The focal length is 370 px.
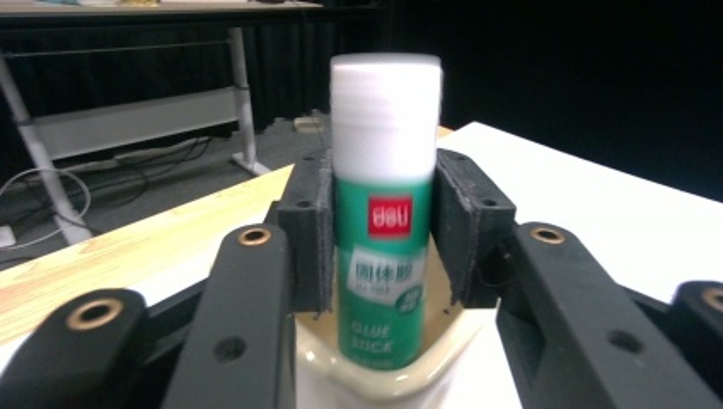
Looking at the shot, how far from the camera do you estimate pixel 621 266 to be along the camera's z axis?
28.9 centimetres

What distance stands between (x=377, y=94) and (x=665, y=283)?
30.2cm

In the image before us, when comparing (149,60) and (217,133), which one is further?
(217,133)

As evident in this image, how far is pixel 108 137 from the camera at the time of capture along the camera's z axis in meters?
1.349

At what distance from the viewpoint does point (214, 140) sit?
2.073 metres

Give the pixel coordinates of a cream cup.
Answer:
[375, 379]

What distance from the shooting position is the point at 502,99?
1.035 meters

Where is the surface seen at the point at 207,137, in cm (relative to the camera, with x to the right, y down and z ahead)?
(-85.2, -37.5, 203.0)

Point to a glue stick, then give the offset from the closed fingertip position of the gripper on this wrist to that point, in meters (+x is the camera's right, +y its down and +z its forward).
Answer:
(386, 230), offset (0.002, 0.011, -0.010)

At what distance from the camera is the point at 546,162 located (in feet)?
1.438

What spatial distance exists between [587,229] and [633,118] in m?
0.677

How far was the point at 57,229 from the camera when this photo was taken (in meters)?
1.346

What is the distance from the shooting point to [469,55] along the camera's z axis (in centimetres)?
105.9

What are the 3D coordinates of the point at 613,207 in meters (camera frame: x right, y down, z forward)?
(0.248, 0.002, 0.364)

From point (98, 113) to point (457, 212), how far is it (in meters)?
1.572

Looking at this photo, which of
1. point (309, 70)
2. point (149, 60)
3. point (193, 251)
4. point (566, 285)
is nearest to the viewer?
point (566, 285)

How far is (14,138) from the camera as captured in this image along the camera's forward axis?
1182 millimetres

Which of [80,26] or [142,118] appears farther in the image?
[142,118]

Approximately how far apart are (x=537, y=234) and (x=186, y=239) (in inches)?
11.52
